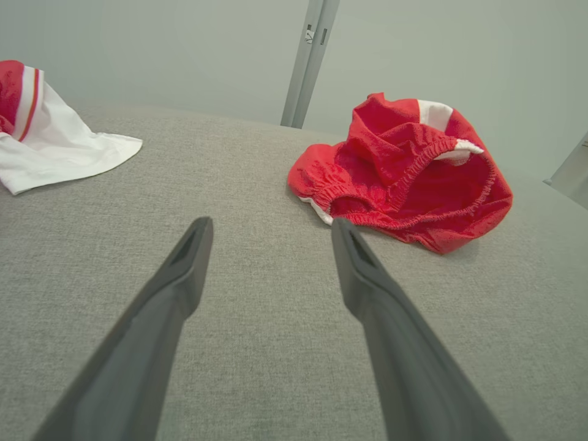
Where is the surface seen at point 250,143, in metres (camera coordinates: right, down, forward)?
(-0.057, -0.101, 0.387)

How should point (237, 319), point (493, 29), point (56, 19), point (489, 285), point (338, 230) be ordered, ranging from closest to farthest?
point (338, 230) → point (237, 319) → point (489, 285) → point (56, 19) → point (493, 29)

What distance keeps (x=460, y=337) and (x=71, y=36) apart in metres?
0.852

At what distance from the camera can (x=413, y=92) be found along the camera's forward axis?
84.4 cm

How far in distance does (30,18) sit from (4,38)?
78 mm

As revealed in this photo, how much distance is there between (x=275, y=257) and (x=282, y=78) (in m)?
0.629

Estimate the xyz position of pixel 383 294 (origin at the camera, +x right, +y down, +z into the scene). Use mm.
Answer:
(22, 18, 77)

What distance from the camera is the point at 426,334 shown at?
67 mm

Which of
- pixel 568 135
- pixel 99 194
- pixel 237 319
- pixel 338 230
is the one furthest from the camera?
pixel 568 135

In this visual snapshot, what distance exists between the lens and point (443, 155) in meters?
0.282

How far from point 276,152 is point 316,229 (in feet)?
0.481

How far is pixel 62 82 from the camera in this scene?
0.630 meters

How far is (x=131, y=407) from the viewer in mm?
55

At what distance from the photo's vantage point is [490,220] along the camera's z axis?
0.282 m

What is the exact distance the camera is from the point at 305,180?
0.294 m

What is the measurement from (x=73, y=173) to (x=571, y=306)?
0.482 metres

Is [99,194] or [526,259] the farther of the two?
[526,259]

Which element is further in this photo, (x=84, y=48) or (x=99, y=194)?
(x=84, y=48)

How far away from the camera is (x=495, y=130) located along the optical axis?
971 mm

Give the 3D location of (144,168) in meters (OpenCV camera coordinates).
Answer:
(-0.147, -0.052, 0.282)

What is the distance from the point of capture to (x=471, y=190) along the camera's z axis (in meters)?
0.286

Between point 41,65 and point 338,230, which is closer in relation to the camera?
point 338,230

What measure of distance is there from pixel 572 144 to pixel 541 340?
1133mm
